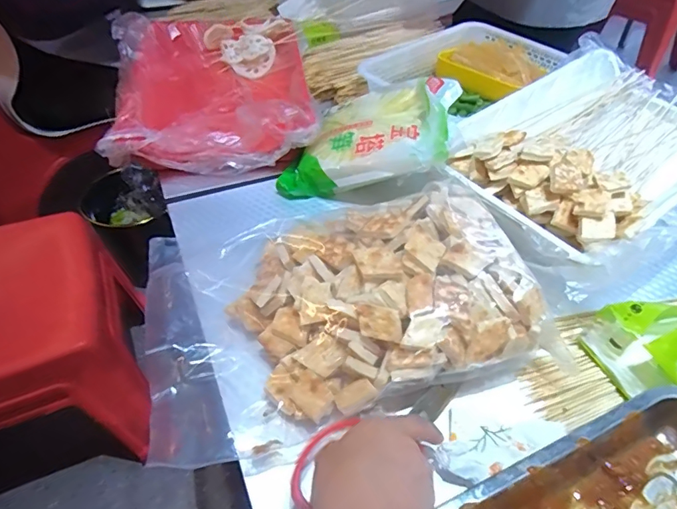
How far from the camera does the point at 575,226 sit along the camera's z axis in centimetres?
50.6

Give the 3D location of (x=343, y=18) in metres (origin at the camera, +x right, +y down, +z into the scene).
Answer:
(0.010, -0.445, 0.913)

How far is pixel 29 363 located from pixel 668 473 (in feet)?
2.583

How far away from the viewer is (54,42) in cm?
103.2

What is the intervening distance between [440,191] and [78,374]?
2.028ft

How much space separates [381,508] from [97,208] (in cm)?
115.7

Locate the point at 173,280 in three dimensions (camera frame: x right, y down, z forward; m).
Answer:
(-0.170, 0.027, 0.501)

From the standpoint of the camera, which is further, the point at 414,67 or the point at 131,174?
the point at 131,174

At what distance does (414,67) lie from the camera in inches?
33.01

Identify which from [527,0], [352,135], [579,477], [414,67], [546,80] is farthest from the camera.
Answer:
[527,0]

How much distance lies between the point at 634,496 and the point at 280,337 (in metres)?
0.323

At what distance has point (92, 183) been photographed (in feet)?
3.907

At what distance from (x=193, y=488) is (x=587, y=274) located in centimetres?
81.8

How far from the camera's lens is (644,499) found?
1.268 ft

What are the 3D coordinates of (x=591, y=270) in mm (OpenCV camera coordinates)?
(249, 15, 472)

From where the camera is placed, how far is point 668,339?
1.405 feet

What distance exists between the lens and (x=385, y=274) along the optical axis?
0.435m

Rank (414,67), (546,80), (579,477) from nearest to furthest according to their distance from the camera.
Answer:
(579,477)
(546,80)
(414,67)

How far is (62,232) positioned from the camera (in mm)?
880

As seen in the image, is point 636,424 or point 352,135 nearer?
point 636,424

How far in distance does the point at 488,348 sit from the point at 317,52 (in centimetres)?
71.0

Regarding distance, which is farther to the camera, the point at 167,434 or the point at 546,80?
the point at 546,80

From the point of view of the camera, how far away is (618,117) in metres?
0.689
